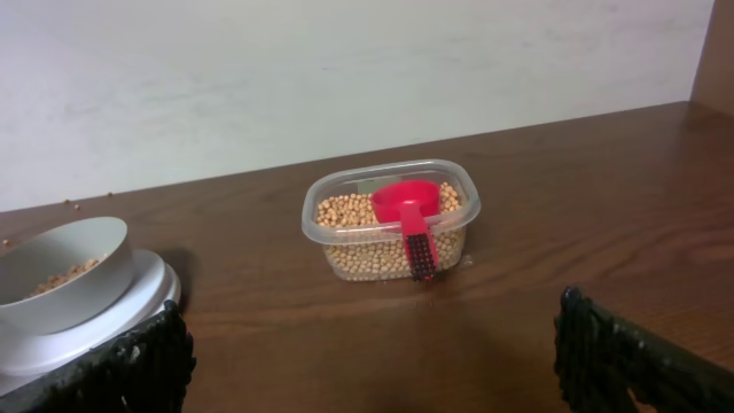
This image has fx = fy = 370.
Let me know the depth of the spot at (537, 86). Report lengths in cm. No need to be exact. 58 centimetres
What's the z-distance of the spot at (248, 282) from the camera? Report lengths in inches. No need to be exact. 15 inches
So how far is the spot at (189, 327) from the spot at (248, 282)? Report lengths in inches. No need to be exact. 3 inches
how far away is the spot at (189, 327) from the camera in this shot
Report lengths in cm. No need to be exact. 34 centimetres
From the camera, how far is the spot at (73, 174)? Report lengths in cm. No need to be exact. 60 centimetres
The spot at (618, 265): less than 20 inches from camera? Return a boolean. true
